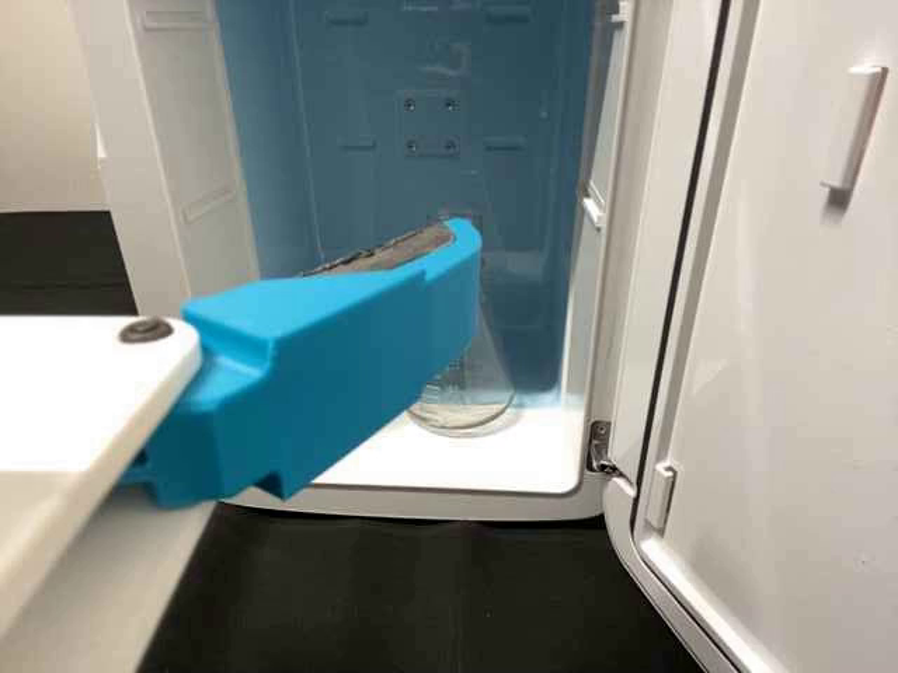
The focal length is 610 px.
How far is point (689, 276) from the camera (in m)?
0.262
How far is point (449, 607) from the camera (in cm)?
33.3
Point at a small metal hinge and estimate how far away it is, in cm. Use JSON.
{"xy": [599, 463], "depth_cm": 35.1}
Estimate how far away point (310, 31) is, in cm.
37.2
